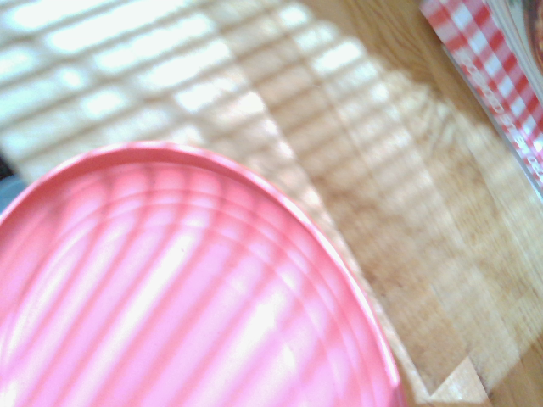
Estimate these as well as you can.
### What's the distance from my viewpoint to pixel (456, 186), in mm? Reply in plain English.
From the viewpoint of this photo, pixel (456, 186) is 418 mm away.

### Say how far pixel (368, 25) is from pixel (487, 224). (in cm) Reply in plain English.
Pixel (487, 224) lies at a distance from pixel (368, 25) of about 18.9 cm.

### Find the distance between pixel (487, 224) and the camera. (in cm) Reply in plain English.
From the lens, pixel (487, 224) is about 42.9 cm away.

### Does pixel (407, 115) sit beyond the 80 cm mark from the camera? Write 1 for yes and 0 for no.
0

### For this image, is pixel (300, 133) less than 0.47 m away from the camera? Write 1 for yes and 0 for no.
1

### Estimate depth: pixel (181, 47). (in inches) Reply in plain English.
The z-distance from the camera to pixel (181, 47) is 13.0 in.

